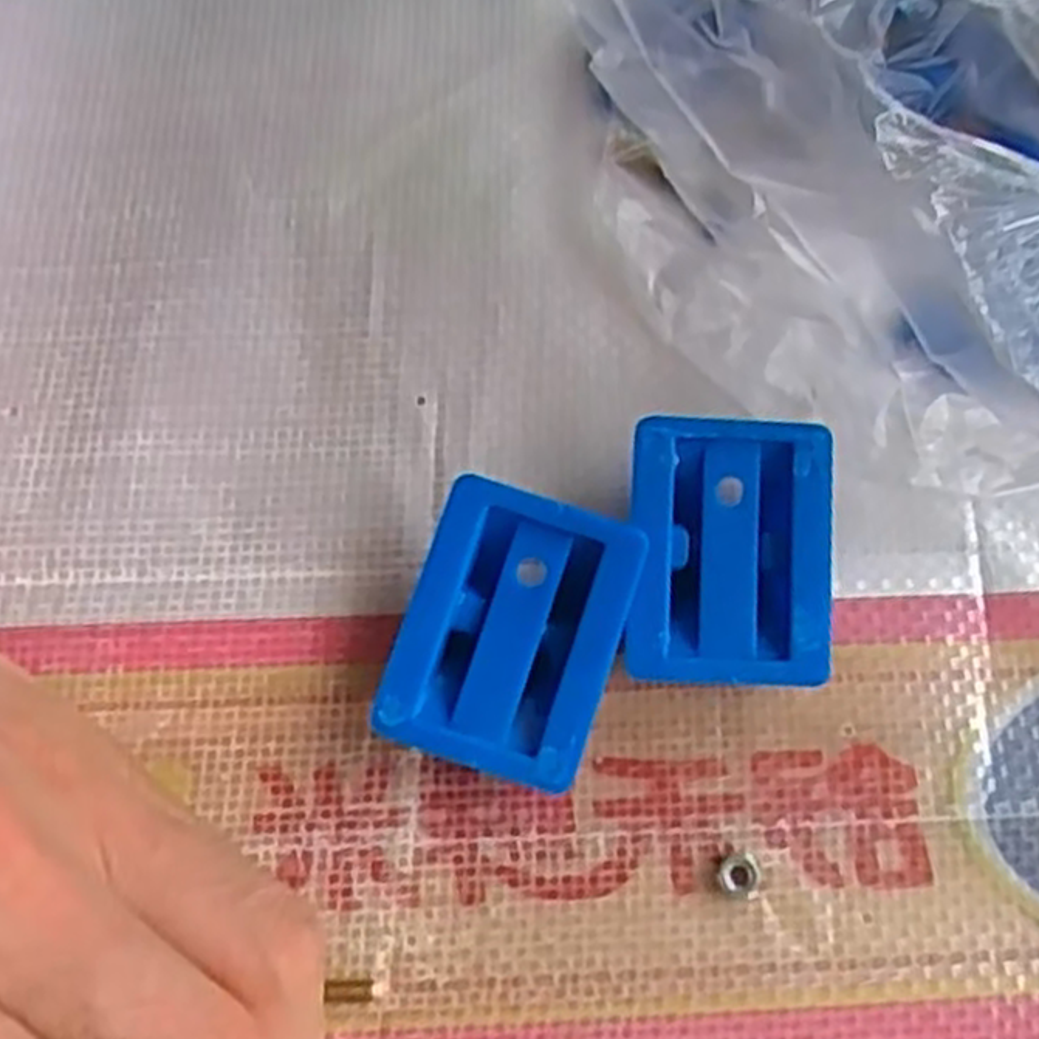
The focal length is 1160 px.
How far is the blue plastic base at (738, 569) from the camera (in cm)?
20.3
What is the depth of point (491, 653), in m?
0.187
